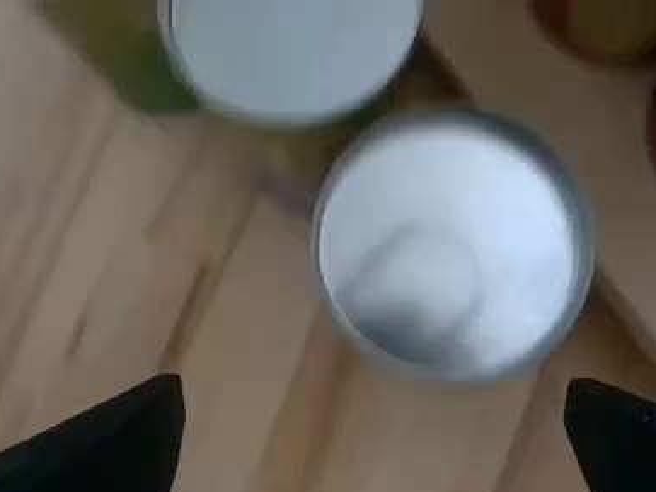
Along its own axes, the gripper should go toward the can seen at (x=455, y=222) by 18 millimeters right and 31 millimeters up.
Depth-wise, along the approach, the can seen at (x=455, y=222) lies in front of the fingers by 32 millimeters.
